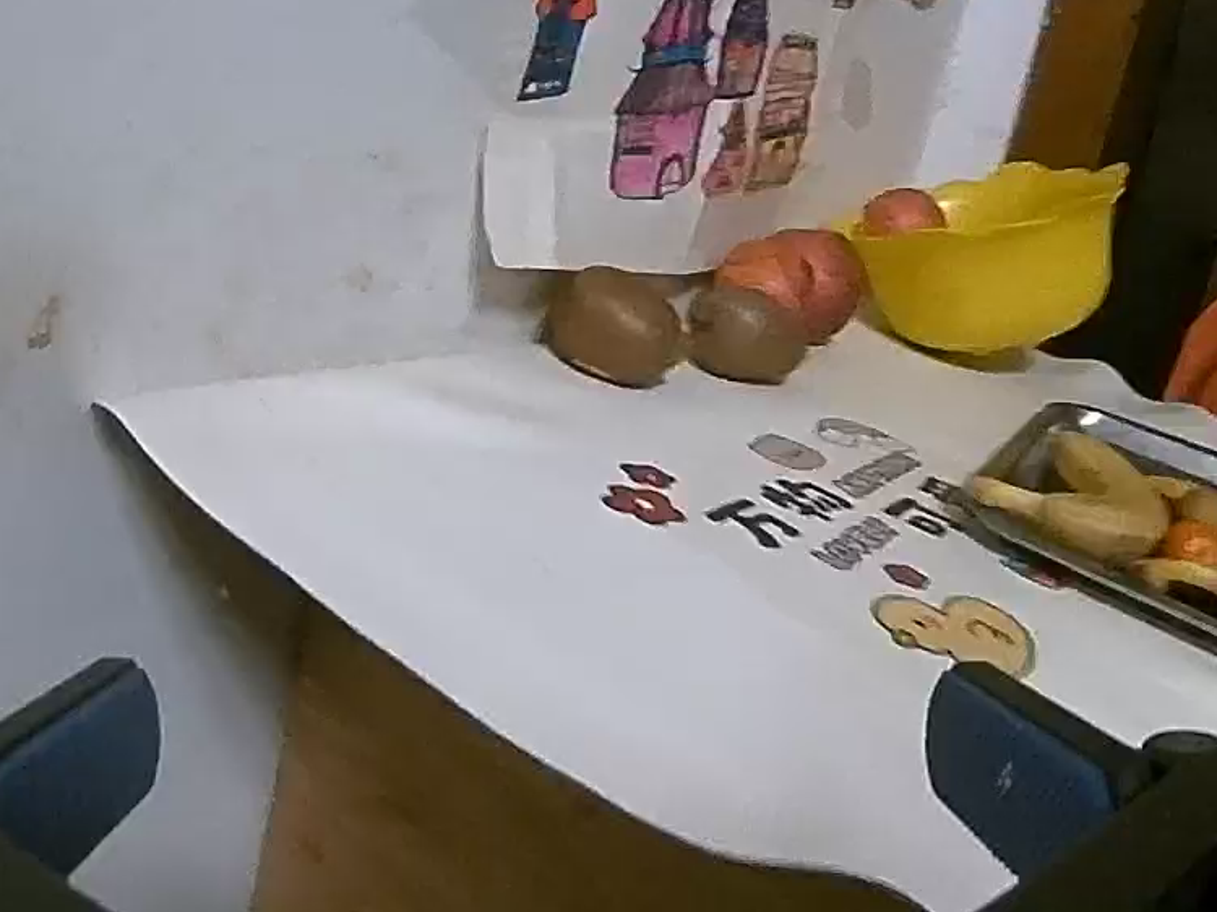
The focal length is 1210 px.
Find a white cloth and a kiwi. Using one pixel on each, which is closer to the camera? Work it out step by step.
White cloth: at (708, 677), depth ≈ 34.0 cm
Kiwi: at (609, 326), depth ≈ 55.6 cm
Compare the depths: 34.0 < 55.6
Answer: white cloth
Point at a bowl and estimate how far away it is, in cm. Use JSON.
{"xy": [1014, 268], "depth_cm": 73.2}
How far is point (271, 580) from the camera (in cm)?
50.1
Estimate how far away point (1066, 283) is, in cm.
74.5
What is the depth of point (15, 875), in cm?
7.4
